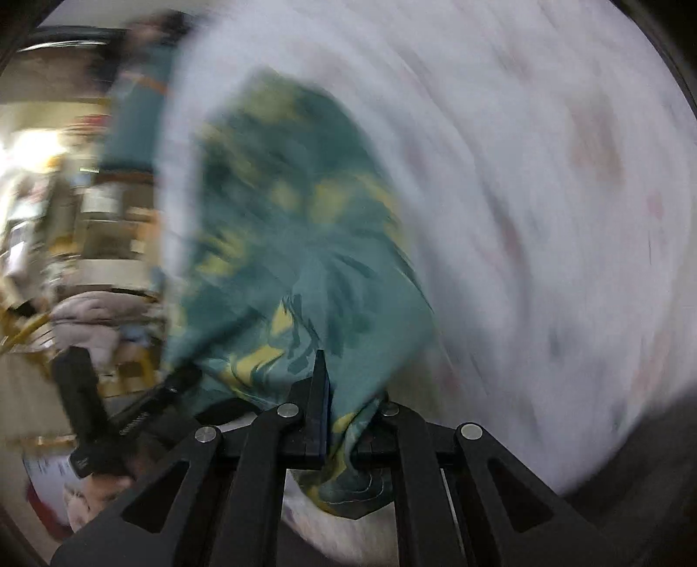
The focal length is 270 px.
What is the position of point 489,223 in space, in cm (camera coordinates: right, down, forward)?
(8.9, -3.9, 13.7)

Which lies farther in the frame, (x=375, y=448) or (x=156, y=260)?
(x=156, y=260)

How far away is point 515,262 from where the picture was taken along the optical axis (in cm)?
12.7

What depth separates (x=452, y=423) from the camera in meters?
0.146

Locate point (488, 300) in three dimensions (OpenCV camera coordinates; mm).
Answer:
(86, 6, 138)

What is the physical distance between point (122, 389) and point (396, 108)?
1945mm

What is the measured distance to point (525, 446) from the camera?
11.3 centimetres

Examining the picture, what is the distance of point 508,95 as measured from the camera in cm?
11.6

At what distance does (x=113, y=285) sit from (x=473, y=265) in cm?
268.1

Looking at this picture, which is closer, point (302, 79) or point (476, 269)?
point (476, 269)

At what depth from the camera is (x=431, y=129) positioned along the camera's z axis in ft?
0.515

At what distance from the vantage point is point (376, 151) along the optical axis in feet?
0.612

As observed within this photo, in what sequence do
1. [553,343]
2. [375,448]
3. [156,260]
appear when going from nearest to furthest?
[375,448] < [553,343] < [156,260]

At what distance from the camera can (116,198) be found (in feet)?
2.245

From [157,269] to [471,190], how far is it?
2.461m

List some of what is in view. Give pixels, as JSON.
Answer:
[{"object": "pants", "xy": [288, 227]}]

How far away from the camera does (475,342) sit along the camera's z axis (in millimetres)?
142

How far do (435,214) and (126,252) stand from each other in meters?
3.095
